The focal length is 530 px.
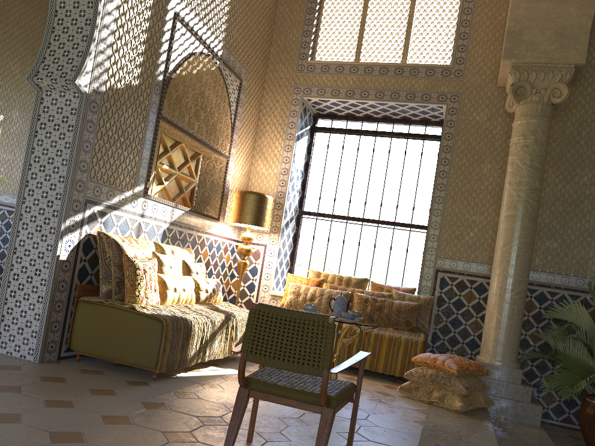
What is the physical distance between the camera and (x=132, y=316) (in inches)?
236

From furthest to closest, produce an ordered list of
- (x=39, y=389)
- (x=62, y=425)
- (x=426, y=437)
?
(x=426, y=437) > (x=39, y=389) > (x=62, y=425)

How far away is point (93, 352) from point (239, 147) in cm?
528

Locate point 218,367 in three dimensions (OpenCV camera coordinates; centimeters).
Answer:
(-110, 200, 722)

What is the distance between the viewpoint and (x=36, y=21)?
11738mm

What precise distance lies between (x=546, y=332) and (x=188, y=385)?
5663 mm

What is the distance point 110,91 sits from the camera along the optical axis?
6585 mm

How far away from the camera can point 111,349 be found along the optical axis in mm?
6016

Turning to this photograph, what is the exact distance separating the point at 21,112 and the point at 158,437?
9805mm

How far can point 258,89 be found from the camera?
35.5 ft

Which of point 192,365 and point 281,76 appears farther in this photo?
point 281,76

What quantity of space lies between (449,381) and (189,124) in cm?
541

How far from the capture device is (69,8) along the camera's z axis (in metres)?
6.33

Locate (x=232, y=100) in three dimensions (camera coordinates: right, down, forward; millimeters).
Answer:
(-1183, -2220, 9784)

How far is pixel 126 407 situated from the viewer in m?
4.75

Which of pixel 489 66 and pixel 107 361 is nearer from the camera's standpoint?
pixel 107 361

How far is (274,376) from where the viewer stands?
3.99 meters

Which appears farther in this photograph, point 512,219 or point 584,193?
point 584,193

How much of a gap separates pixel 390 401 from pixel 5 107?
9732 mm

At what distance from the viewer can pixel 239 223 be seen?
9.58 m

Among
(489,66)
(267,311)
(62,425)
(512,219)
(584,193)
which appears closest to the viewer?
(267,311)

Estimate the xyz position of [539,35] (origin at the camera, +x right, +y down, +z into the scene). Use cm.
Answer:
(382, -296, 859)

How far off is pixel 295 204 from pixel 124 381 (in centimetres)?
623
